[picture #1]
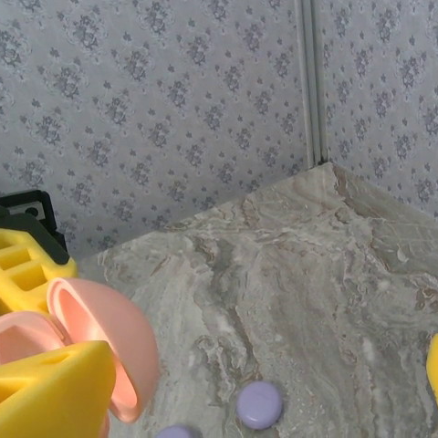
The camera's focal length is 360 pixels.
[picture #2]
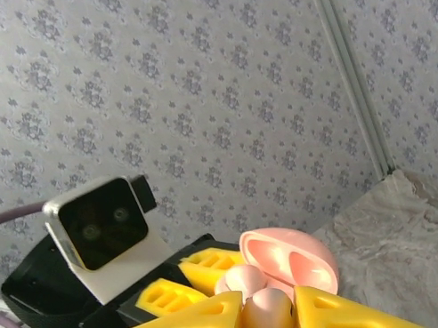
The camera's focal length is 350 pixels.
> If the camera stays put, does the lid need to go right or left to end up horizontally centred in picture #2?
Left.
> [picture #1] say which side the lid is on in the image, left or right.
Left.
